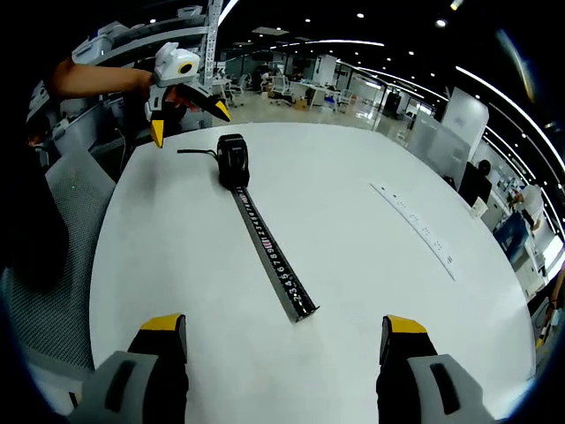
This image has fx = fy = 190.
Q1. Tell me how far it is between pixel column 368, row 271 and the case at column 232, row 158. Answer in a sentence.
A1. That's roughly 27.1 cm.

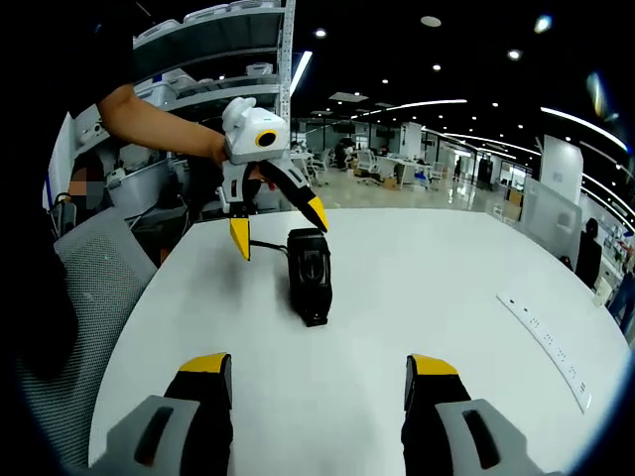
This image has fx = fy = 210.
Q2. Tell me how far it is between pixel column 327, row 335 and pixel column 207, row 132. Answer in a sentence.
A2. That's roughly 33.7 cm.

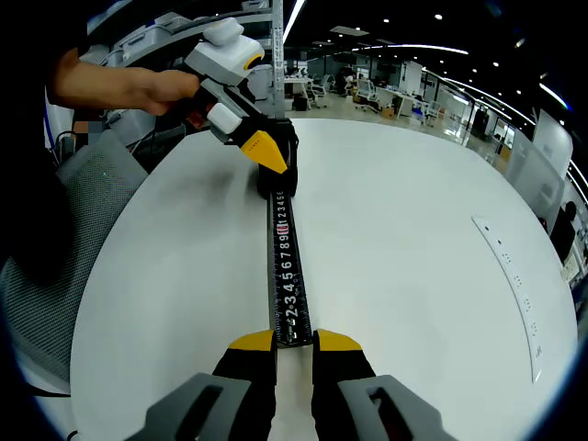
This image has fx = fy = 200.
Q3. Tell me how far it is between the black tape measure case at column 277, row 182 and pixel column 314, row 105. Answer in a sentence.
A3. That's roughly 440.6 cm.

